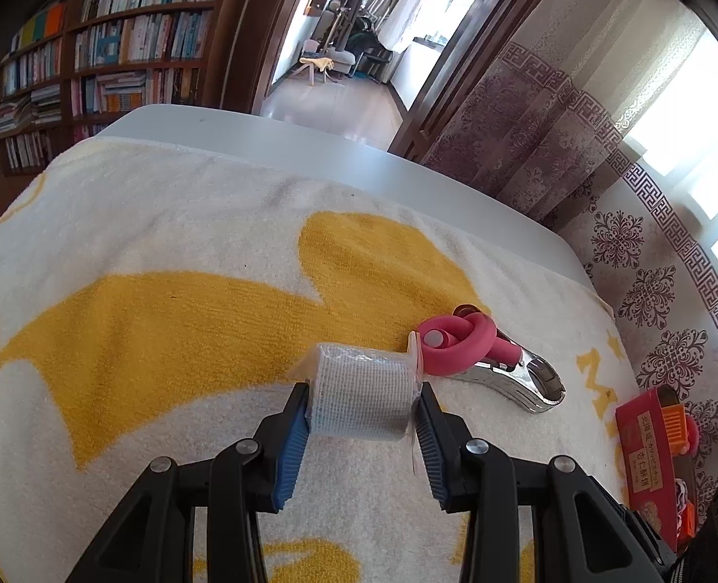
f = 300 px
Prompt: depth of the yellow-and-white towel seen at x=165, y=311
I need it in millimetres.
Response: around 137 millimetres

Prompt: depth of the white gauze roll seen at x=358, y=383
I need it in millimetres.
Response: around 104 millimetres

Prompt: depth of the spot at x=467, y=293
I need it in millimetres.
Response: around 238 millimetres

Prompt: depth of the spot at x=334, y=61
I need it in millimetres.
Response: around 2746 millimetres

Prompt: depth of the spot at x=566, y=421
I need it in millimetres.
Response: around 190 millimetres

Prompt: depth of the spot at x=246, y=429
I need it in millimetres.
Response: around 119 millimetres

